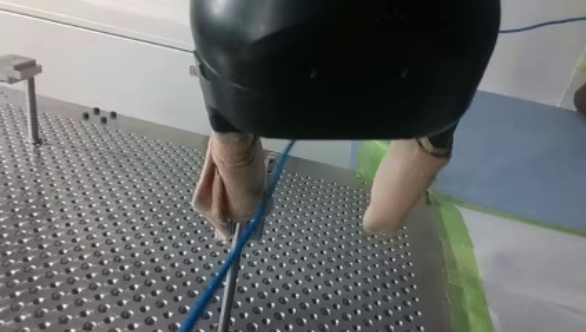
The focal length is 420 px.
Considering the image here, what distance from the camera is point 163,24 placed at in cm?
125.2

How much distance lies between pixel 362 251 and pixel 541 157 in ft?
1.817

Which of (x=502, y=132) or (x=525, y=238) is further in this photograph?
(x=502, y=132)

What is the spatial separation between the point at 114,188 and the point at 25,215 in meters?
0.097

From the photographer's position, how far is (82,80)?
3.772 ft

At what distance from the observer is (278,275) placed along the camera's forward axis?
424 mm

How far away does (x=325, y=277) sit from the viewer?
0.435 metres

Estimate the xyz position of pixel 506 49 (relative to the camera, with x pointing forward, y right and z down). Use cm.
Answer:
(118.9, 58.8, -36.6)

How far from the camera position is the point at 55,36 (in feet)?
3.646

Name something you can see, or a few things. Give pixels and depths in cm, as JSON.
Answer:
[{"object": "post", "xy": [228, 306], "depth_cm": 32.2}]

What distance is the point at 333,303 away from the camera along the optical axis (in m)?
0.402

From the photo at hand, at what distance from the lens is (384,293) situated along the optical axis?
428 mm

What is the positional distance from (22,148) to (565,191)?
0.862m

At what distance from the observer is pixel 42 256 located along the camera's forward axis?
386 millimetres

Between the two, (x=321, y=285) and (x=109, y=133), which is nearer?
(x=321, y=285)

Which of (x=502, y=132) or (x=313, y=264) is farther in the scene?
(x=502, y=132)

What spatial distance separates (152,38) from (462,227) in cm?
91.2

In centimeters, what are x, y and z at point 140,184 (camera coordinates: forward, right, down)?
(52.3, -19.6, 0.7)
